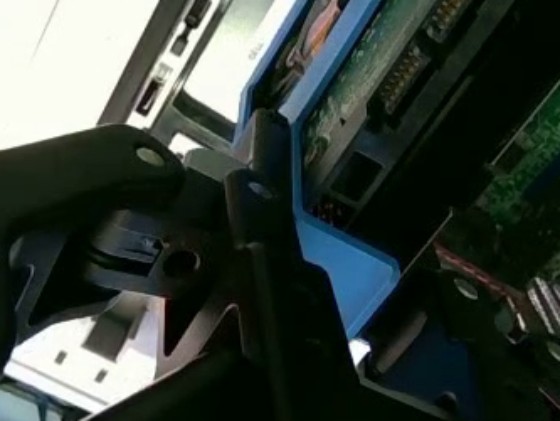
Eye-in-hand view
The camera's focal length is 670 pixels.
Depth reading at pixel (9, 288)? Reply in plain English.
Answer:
Pixel (9, 288) sits about 0.076 m away.
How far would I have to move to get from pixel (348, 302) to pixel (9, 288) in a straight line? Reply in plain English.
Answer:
It comes to 0.078 m.
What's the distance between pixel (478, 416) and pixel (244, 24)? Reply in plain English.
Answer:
~0.227 m
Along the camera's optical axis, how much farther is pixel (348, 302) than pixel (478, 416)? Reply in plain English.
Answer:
0.047 m farther.
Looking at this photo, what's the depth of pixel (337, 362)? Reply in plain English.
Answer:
Approximately 0.084 m.
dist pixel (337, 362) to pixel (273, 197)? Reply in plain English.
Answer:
Somewhere around 0.039 m.
